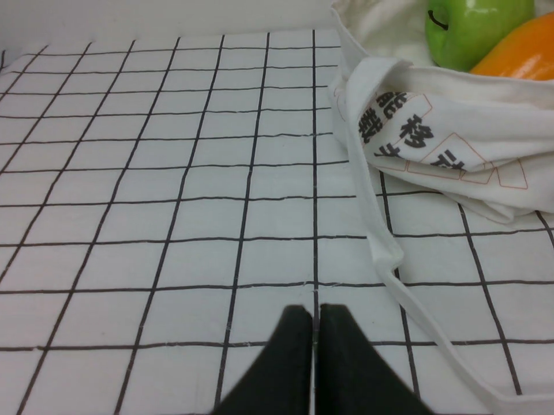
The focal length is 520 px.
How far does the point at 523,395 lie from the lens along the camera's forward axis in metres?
0.237

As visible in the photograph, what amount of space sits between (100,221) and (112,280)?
0.056 metres

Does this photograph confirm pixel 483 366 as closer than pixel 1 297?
Yes

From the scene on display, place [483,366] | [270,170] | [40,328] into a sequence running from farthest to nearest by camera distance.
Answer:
[270,170] > [40,328] > [483,366]

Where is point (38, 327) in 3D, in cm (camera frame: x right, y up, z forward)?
(-12.7, -6.4, 28.6)

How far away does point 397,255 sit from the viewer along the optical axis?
297mm

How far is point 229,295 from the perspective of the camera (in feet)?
0.963

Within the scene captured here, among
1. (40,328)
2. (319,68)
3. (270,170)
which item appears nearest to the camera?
(40,328)

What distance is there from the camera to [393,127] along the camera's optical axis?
11.86 inches

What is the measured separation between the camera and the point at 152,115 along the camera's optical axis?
1.459 ft

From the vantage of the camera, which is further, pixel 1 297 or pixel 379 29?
pixel 379 29

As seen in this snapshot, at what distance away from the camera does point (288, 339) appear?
3.79 inches

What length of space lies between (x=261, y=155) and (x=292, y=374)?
0.316m

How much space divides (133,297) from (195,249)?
47 mm

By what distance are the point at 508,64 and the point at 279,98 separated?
0.662ft

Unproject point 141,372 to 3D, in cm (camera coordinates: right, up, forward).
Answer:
(-6.7, -8.2, 26.1)

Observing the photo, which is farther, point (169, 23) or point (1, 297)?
point (169, 23)

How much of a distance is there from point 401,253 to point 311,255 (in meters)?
0.053

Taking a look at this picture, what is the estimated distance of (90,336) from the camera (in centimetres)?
27.9

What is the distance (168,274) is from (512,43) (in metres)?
0.250

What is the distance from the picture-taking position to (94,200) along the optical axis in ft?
1.196

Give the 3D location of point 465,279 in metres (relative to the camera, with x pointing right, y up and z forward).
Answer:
(0.107, -0.041, 0.290)

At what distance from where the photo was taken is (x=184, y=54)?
1.735 ft
